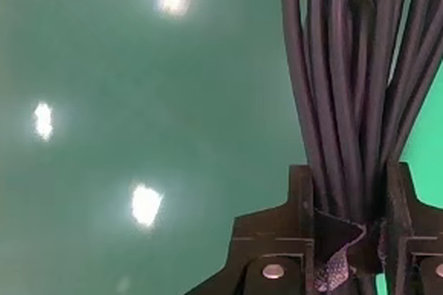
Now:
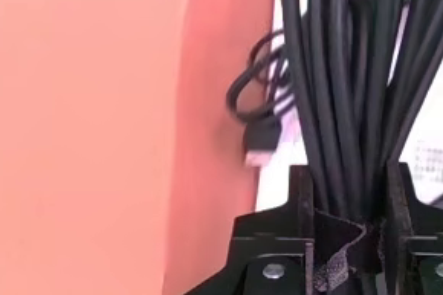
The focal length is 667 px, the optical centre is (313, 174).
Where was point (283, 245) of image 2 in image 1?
on the gripper
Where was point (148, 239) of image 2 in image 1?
out of view
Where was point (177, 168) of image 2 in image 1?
out of view
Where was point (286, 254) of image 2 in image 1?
on the gripper
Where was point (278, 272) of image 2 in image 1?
on the gripper
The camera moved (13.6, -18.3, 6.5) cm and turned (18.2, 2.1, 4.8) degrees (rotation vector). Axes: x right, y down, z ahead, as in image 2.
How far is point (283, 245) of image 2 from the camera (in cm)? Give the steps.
In image 1: it moves with the camera, so can't triangulate
Estimated depth ≈ 13.4 cm
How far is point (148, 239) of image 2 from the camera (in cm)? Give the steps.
In image 1: out of view, so can't triangulate
Estimated depth ≈ 30.6 cm
